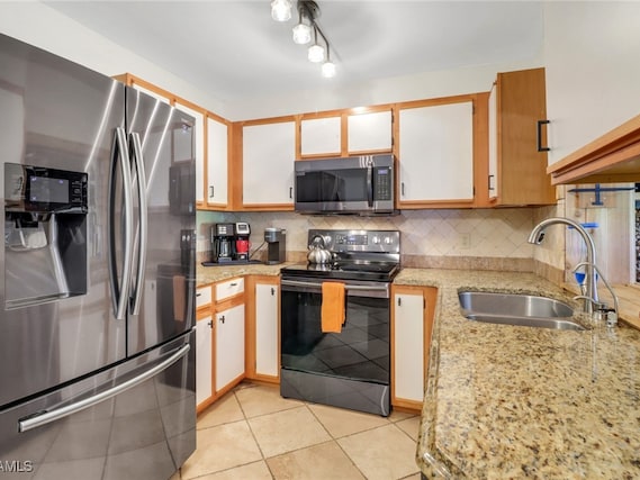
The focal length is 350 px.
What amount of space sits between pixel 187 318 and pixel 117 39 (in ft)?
5.89

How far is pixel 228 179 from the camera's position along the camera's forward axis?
2.89 meters

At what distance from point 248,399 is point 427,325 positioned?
1.35 m

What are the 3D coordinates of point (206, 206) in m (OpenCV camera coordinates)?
(-0.86, -0.25, 2.60)

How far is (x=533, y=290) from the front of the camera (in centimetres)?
180

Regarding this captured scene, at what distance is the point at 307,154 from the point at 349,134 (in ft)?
1.18

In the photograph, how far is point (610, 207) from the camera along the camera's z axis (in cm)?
170

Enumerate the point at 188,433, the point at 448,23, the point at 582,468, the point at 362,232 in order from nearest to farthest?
the point at 582,468 < the point at 188,433 < the point at 448,23 < the point at 362,232

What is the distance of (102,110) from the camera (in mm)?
1227

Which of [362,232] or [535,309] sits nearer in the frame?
[535,309]

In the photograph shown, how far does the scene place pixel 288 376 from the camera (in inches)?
96.3

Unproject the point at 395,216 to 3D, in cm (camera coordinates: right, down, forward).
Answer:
(61, -19, 280)

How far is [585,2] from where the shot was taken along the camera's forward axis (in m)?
0.75

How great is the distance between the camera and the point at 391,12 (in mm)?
1882

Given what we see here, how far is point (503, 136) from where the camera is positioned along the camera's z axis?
2007 millimetres

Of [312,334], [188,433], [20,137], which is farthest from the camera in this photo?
[312,334]

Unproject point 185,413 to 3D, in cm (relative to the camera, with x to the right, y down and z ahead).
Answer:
(-65, 83, 165)

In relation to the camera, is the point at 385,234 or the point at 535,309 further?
the point at 385,234

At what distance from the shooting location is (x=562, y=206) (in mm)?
1882

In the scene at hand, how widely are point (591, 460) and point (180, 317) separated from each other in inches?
59.9

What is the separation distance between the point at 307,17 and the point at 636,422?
2.00 meters

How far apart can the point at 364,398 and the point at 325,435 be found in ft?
1.20
